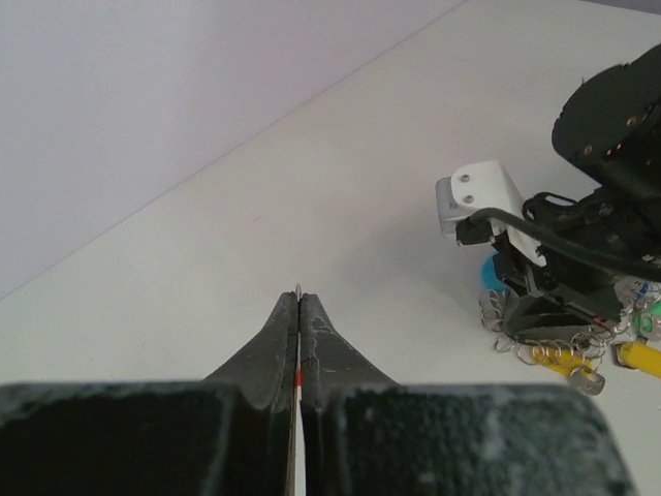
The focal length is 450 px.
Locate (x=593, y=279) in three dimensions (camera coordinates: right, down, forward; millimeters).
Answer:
(180, 22, 315)

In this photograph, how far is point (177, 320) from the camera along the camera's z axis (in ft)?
1.740

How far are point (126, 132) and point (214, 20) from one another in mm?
198

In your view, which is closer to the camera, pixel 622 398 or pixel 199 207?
pixel 622 398

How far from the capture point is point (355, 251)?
53.2 centimetres

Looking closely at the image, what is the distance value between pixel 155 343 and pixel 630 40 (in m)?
0.764

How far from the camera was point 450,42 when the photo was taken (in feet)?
2.519

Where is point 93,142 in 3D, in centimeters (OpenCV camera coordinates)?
(-32.7, -14.6, 59.6)

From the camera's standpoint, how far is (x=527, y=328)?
0.395m

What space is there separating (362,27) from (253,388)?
78.5cm

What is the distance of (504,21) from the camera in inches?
30.29

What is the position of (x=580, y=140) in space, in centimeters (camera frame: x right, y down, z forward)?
(13.3, -5.7, 24.3)

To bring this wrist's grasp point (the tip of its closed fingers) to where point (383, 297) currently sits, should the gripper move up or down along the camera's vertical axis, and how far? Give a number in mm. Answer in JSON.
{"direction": "down", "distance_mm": 34}

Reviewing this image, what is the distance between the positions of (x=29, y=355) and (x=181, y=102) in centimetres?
40.1

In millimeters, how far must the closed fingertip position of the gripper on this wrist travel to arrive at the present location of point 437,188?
188

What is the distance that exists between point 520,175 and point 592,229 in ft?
0.871

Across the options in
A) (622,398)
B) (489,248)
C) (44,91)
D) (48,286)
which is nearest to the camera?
(622,398)

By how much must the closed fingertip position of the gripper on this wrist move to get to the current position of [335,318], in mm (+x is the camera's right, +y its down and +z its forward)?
(15, 58, 331)

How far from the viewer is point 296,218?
0.589m

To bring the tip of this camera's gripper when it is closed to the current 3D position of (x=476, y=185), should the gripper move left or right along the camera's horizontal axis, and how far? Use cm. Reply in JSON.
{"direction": "right", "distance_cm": 10.5}

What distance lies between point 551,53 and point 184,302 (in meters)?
0.638

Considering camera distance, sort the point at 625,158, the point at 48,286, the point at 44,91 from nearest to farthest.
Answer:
1. the point at 625,158
2. the point at 44,91
3. the point at 48,286

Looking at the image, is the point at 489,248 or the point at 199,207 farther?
the point at 199,207

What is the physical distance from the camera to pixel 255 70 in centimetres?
67.9

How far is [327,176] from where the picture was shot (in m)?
0.629

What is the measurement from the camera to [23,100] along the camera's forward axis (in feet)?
1.719

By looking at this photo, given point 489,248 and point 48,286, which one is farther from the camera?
point 48,286
